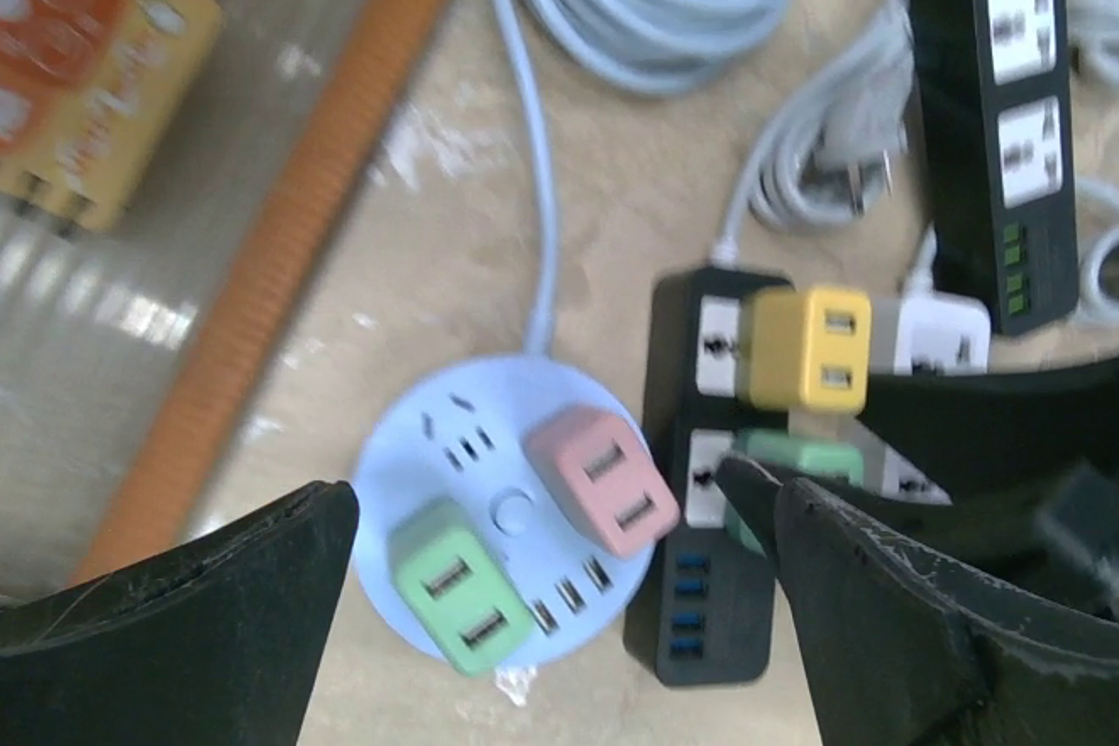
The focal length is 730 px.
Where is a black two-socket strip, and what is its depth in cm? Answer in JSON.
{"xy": [701, 608], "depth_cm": 26.9}
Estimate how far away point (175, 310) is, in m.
0.24
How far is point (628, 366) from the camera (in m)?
0.29
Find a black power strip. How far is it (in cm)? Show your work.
Position in the image: (986, 4)
Opposite edges: (925, 152), (1070, 143)
Span in pixels = √((1070 - 925)² + (152 - 143)²) = 145 px
Physical span ≈ 5.8 cm
Distance from the camera = focal length × physical span / span in pixels = 730 × 5.8 / 145 = 29.2 cm
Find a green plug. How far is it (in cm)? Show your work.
Position in the image: (452, 582)
Opposite edges: (416, 616), (495, 564)
Span in pixels = √((495 - 416)² + (616 - 564)²) = 95 px
Physical span ≈ 2.5 cm
Distance from the camera = focal length × physical span / span in pixels = 730 × 2.5 / 95 = 19.2 cm
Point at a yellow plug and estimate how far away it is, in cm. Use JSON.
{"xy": [806, 332], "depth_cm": 23.2}
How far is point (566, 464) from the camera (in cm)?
20.8
